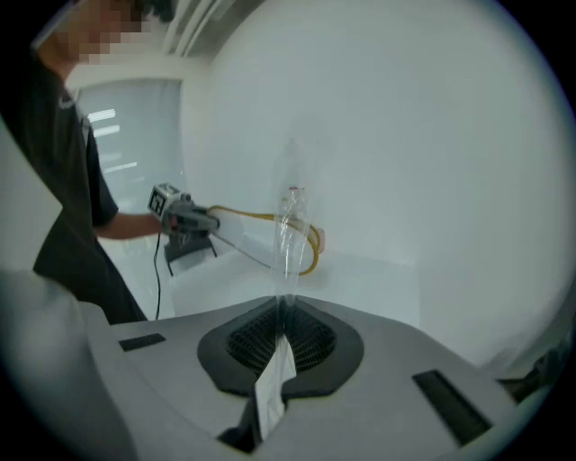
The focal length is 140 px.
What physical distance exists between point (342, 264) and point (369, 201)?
254 mm

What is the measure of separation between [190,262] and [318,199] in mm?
1327

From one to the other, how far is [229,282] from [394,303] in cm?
54.3

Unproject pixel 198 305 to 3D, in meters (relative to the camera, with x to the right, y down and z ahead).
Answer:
(-0.289, 0.251, 0.363)

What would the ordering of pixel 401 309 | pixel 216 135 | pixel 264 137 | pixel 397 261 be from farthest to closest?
pixel 216 135
pixel 264 137
pixel 397 261
pixel 401 309

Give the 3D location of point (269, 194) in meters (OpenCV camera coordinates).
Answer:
(-0.099, -0.196, 0.747)

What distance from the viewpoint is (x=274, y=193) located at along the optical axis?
2.339 feet

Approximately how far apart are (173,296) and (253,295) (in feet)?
1.096

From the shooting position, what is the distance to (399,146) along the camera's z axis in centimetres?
31.3

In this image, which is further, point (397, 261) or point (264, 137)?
point (264, 137)

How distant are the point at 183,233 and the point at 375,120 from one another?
0.659m

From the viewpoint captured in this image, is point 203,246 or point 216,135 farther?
point 203,246

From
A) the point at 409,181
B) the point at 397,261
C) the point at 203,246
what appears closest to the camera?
the point at 409,181

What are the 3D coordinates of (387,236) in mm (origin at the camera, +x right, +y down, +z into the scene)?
(361, 27, 424)

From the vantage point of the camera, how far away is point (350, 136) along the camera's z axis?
1.314ft

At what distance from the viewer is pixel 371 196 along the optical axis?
42.6 cm

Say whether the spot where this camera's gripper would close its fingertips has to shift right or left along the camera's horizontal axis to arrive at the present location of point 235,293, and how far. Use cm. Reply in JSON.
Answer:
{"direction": "left", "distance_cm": 16.6}

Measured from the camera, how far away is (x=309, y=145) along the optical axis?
1.681ft

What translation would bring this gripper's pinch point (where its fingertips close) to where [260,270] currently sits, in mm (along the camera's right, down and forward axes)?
(-102, 118, 430)

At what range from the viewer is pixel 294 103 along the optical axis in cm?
48.0

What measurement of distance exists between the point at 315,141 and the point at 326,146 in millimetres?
53

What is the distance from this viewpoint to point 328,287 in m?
0.391

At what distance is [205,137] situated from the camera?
0.985m

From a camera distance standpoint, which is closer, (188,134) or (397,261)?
(397,261)

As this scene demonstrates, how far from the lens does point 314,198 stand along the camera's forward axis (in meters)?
0.578

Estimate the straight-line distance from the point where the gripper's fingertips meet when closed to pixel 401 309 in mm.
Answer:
359

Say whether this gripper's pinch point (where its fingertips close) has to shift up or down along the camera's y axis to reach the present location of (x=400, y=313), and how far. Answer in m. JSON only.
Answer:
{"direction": "down", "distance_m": 0.153}
